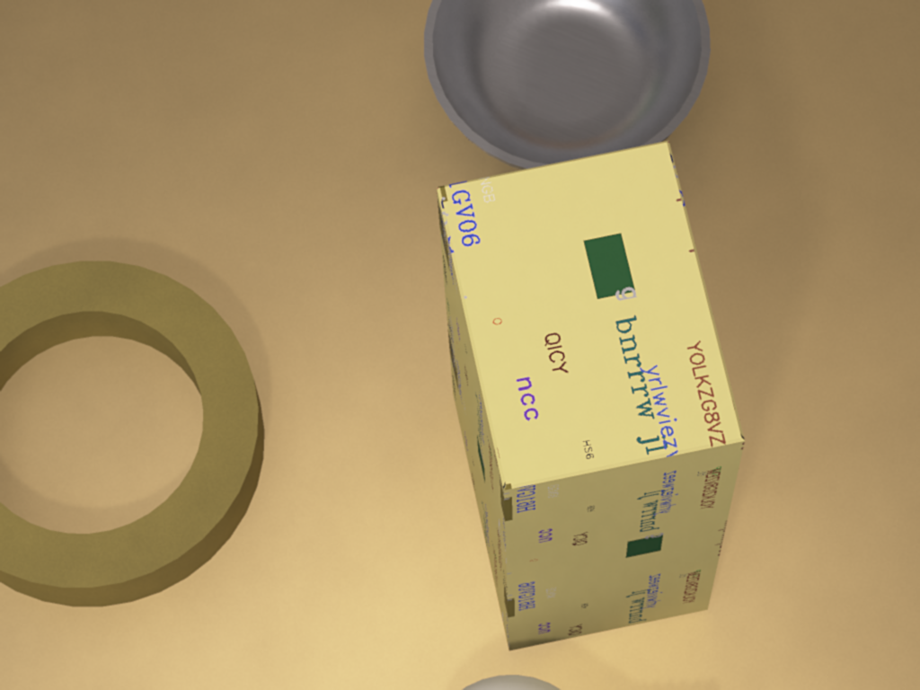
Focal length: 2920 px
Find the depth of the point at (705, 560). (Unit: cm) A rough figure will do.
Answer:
Approx. 89 cm
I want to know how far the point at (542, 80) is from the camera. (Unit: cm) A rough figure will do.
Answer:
Approx. 101 cm
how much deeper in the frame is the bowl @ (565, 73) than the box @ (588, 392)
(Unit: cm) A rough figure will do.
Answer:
Approx. 22 cm
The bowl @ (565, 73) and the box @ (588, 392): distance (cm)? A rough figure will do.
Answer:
Approx. 25 cm
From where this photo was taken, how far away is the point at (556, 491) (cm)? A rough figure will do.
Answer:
Approx. 79 cm
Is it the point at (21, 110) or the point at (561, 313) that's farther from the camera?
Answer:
The point at (21, 110)
